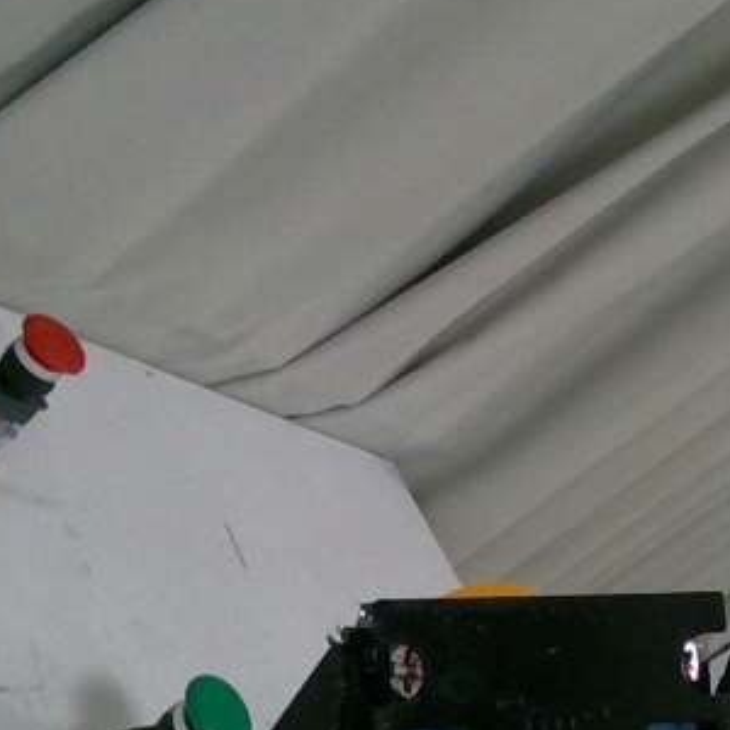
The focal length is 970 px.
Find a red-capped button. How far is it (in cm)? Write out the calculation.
Location: (52, 344)
Edge pixels: (26, 318), (80, 372)
Size in pixels = sqrt((80 - 26)^2 + (372 - 318)^2) = 76 px
Real size: about 3.7 cm
Depth = focal length * real size / size in pixels = 970 * 3.7 / 76 = 47.2 cm
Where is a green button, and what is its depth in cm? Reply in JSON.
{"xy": [212, 709], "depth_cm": 43.1}
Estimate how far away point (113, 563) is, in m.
0.55
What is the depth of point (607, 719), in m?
0.09
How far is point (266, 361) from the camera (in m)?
0.78
